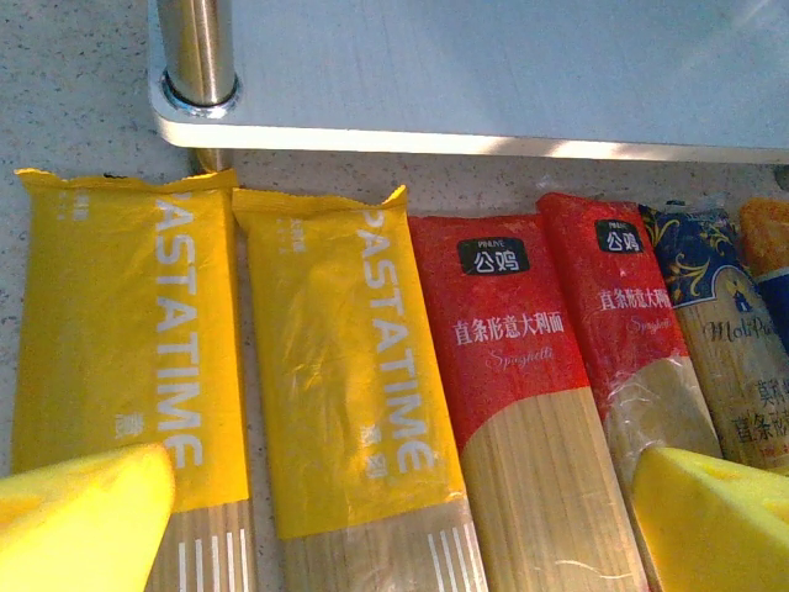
Operator: If the arm must stay on the far side of the inner yellow pack at (363, 450) from the outer yellow pack at (130, 345), which side of the inner yellow pack at (363, 450) should it be on, left or right?
Robot: right
Operator: Looking at a see-through print of this image from behind, is the inner yellow pack at (363, 450) to the left or right of the outer yellow pack at (130, 345)?
Robot: left
